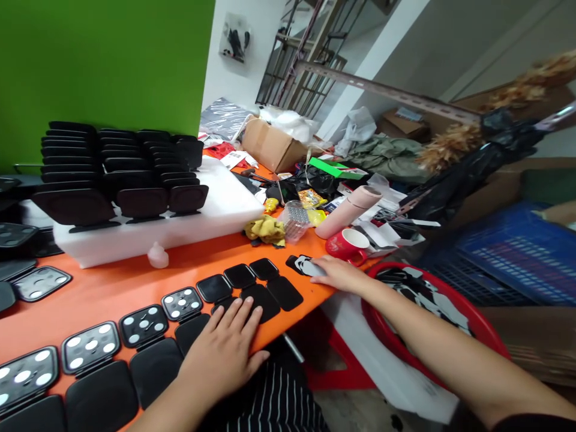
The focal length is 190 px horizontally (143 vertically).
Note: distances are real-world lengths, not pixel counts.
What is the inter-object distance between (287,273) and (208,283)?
0.600 feet

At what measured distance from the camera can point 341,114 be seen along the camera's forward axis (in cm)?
194.7

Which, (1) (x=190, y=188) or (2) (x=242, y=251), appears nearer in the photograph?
(1) (x=190, y=188)

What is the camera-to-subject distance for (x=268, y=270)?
1.441ft

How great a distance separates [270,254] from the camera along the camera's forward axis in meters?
0.48

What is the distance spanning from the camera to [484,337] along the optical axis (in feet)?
1.73

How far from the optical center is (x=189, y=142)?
0.39m

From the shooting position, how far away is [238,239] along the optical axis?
1.591 feet

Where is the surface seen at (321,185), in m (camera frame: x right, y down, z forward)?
(0.117, -0.148, 0.711)

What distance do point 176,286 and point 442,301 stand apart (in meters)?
0.69

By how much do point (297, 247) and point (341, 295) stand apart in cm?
22.1

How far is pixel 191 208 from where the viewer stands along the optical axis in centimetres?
31.8

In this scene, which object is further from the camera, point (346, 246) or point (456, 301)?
point (456, 301)

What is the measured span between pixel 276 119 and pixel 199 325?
887 millimetres

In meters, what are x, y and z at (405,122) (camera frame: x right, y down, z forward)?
(1.131, -1.206, 1.985)

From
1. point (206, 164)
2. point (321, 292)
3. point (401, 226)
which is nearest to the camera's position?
point (321, 292)

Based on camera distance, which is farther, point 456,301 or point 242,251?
point 456,301

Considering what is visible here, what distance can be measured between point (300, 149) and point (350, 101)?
1.71 m

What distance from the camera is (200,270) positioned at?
37.0cm

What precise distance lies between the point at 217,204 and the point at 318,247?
0.34 meters

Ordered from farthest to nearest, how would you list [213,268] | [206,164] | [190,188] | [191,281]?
[206,164]
[213,268]
[191,281]
[190,188]

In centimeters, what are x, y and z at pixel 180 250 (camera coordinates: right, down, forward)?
(-23.6, 10.1, 38.8)

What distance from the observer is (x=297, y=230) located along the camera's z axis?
509 millimetres
